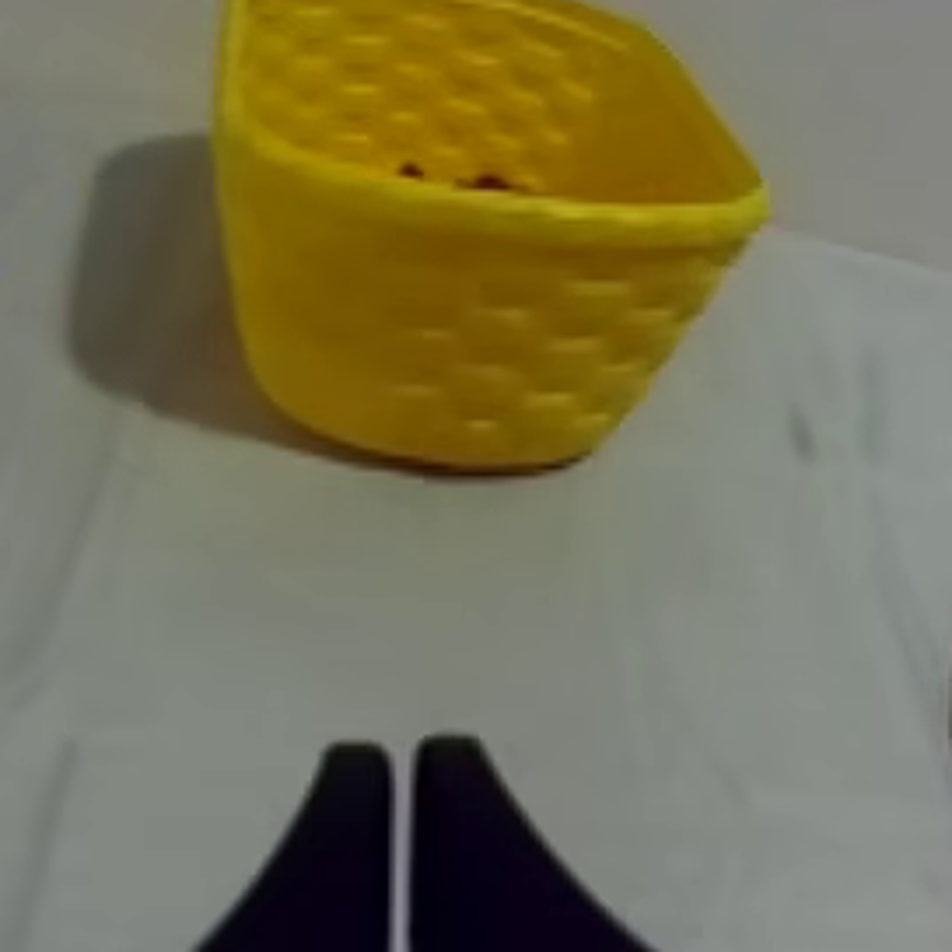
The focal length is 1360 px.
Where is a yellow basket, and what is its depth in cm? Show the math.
Location: (460, 316)
Edge pixels: (219, 184), (732, 257)
Size in pixels = sqrt((732 - 219)^2 + (257 - 184)^2) = 518 px
Physical size ≈ 16.8 cm
Depth = focal length * physical size / size in pixels = 1360 * 16.8 / 518 = 44.1 cm
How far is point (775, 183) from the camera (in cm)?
67.9
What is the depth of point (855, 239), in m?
0.694
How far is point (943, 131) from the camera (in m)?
0.652
